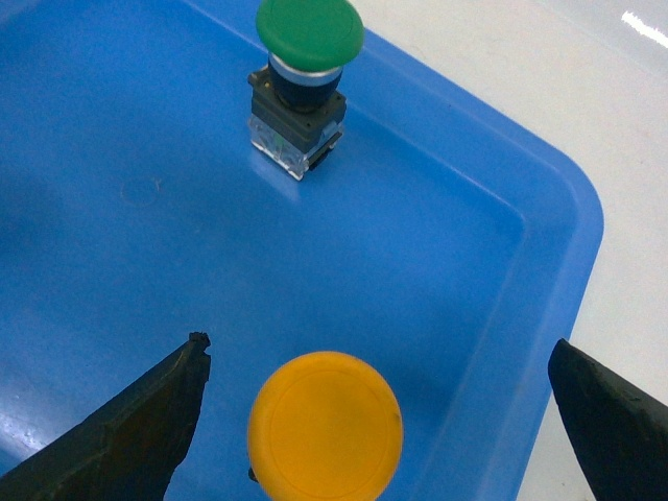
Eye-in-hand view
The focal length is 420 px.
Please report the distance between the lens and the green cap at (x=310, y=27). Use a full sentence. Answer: The camera sees the green cap at (x=310, y=27) at a depth of 14.2 centimeters.
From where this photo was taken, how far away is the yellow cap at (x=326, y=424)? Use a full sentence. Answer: The distance between the lens and the yellow cap at (x=326, y=424) is 9.9 centimeters.
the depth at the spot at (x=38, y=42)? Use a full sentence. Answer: From where the picture was taken, the spot at (x=38, y=42) is about 20.4 centimeters away.
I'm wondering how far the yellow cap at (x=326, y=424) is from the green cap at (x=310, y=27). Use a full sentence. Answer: The estimated distance from the yellow cap at (x=326, y=424) to the green cap at (x=310, y=27) is 12.6 centimeters.
